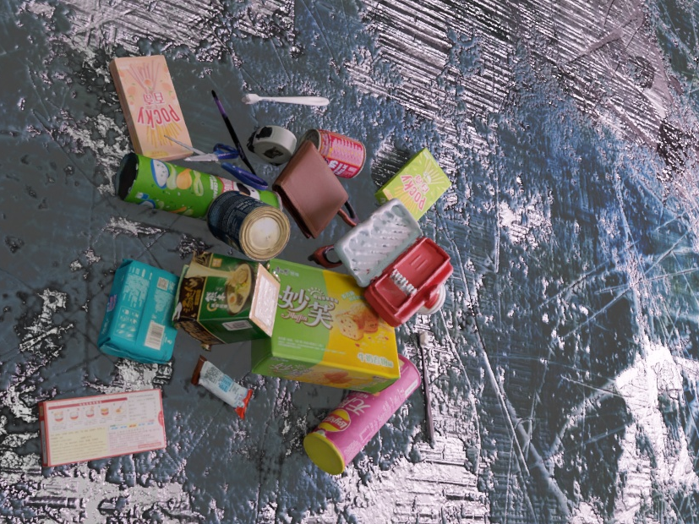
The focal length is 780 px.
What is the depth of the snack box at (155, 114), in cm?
112.6
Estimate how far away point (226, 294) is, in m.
0.99
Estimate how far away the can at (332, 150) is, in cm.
126.5
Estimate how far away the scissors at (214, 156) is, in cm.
112.1
